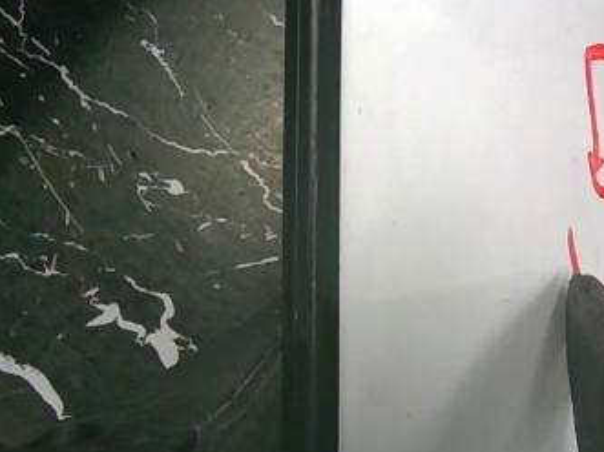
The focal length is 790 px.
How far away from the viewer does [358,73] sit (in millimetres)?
103

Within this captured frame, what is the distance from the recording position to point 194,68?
33.0cm

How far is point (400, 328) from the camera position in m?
0.11

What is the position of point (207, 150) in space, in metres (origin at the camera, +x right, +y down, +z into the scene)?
(-0.036, -0.031, 0.330)

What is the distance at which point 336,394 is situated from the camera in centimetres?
10.1

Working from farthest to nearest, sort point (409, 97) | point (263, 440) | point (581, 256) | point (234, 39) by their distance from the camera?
point (234, 39) → point (581, 256) → point (409, 97) → point (263, 440)

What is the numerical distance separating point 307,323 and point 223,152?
23.5 cm

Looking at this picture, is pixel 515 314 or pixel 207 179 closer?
pixel 515 314

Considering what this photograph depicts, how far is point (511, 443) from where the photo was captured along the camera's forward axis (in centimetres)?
12.8

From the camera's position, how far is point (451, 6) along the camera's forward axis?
116mm

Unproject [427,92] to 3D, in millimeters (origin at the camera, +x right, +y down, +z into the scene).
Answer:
(18, -19, 112)

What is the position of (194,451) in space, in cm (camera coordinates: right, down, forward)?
(-0.9, 1.9, 7.2)

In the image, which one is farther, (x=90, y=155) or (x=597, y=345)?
(x=90, y=155)

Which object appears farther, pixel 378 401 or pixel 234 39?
pixel 234 39

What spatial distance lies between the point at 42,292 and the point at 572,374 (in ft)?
0.82

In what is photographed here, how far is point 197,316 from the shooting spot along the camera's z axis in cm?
33.1

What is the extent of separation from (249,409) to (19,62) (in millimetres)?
279

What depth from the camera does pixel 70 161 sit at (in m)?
0.33

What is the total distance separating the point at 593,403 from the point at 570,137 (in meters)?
0.05

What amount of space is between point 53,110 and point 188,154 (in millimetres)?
54

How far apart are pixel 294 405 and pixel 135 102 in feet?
0.82

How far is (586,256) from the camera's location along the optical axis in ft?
0.48

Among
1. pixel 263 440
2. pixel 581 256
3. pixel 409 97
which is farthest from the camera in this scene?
pixel 581 256
